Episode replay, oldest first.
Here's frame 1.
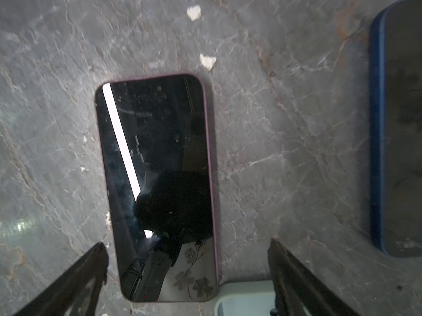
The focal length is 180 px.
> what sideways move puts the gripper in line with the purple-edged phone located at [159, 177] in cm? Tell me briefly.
Roughly 1.7 cm to the left.
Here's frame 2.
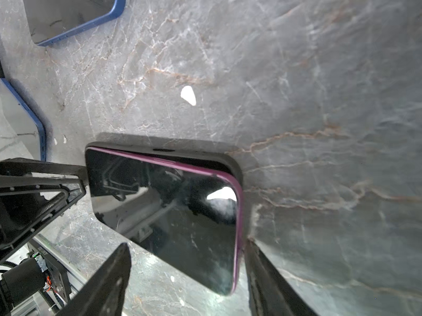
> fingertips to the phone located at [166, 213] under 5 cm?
yes
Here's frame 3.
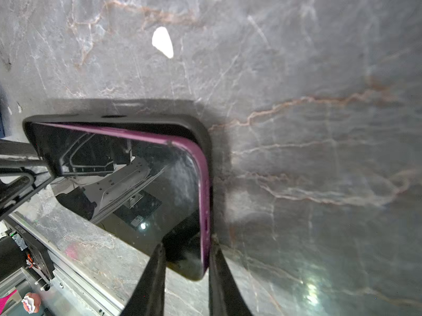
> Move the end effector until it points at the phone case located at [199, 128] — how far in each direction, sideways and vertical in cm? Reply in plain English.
Needs 0.7 cm to the right and 6.1 cm up to point at the phone case located at [199, 128].
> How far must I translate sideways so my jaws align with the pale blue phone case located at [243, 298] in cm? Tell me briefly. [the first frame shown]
It's 4.4 cm to the right.
